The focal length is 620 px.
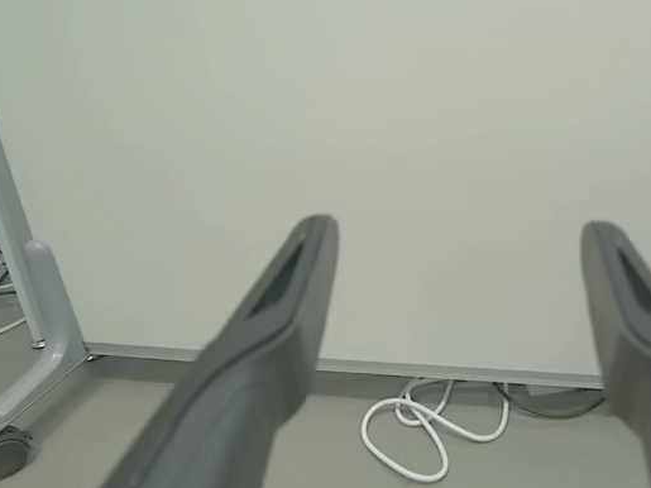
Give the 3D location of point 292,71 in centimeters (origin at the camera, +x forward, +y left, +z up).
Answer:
(68.9, 3.6, 18.9)

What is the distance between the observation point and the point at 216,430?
0.073 meters

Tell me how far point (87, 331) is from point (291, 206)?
1.362ft

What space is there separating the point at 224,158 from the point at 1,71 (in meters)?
0.297

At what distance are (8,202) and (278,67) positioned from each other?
1.516ft

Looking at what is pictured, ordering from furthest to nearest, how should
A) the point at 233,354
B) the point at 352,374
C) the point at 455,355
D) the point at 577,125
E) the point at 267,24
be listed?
the point at 352,374 → the point at 455,355 → the point at 267,24 → the point at 577,125 → the point at 233,354

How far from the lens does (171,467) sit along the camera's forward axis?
0.069m

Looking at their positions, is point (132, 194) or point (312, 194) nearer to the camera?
point (312, 194)

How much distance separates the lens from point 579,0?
0.545 metres

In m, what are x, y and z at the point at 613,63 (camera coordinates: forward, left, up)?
(0.558, -0.279, 0.178)

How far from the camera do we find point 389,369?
0.832 metres

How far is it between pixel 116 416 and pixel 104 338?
0.114 m

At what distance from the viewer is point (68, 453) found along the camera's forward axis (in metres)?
0.916

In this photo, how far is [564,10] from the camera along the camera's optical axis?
1.818 ft

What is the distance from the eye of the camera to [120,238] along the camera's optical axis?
891 mm

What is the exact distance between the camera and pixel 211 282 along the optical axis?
87.2 centimetres

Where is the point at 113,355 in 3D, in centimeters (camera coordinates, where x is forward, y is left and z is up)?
(100.8, 30.6, -16.3)

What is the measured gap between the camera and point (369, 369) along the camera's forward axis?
84.4 centimetres

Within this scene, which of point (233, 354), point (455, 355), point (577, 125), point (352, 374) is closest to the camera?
point (233, 354)

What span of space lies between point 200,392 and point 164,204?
0.783 metres

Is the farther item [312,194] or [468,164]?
[312,194]

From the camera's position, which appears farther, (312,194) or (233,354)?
(312,194)

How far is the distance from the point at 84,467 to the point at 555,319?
63.1 centimetres
